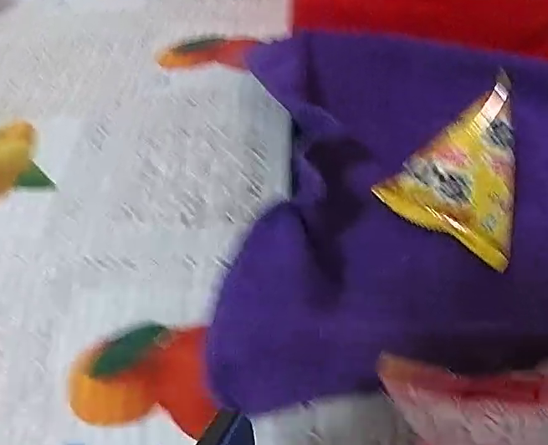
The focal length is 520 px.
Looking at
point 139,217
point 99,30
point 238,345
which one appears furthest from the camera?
point 99,30

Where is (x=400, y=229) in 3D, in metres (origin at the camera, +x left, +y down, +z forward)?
(-0.063, 0.003, 0.253)

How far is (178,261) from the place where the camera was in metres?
0.244

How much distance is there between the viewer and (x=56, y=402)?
199mm

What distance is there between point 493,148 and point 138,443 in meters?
0.206

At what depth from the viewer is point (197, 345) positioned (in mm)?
217

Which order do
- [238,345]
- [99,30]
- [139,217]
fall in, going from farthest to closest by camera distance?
[99,30], [139,217], [238,345]

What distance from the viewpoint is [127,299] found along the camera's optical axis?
23.1 cm

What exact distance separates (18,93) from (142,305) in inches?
8.12

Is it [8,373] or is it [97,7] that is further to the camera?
[97,7]

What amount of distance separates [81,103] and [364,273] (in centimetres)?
21.8

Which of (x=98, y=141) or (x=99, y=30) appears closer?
(x=98, y=141)

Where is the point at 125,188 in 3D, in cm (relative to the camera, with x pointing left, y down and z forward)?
(8.1, -1.9, 27.3)

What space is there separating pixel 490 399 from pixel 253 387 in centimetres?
9.1

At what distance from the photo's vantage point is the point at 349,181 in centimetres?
27.0

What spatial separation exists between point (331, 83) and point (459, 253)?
132 millimetres

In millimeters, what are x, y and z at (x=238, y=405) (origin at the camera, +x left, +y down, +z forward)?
(16, 71, 194)

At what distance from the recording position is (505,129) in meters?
0.227

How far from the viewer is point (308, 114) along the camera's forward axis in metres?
0.249

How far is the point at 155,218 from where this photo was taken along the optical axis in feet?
0.851

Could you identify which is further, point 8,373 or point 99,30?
point 99,30

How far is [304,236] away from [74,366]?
116 mm

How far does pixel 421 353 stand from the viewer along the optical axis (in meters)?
0.184
